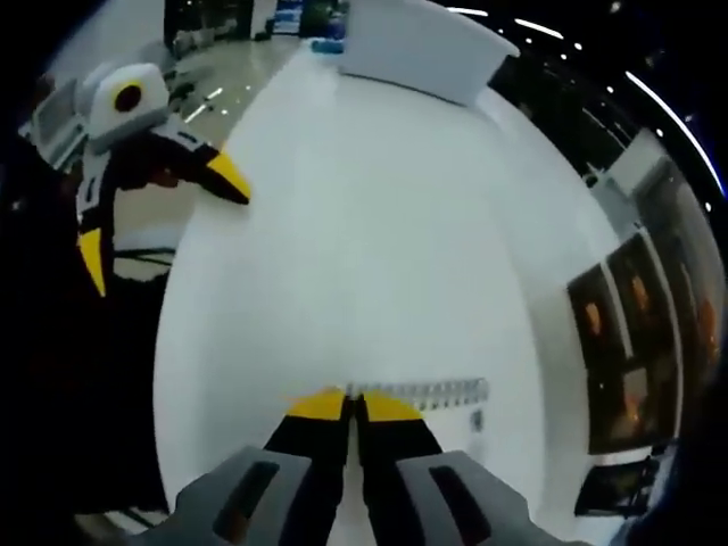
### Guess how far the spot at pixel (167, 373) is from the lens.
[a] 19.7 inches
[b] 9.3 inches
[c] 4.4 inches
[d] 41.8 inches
[c] 4.4 inches

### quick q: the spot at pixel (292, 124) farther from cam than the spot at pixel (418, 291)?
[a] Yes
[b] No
[a] Yes

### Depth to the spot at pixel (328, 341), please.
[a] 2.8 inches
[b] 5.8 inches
[b] 5.8 inches

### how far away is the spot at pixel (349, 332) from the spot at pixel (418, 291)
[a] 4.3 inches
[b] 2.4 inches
[b] 2.4 inches

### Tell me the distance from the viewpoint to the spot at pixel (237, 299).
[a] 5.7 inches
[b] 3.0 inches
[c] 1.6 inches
[a] 5.7 inches

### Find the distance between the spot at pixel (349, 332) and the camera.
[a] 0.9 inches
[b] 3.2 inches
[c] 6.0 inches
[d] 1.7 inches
[c] 6.0 inches

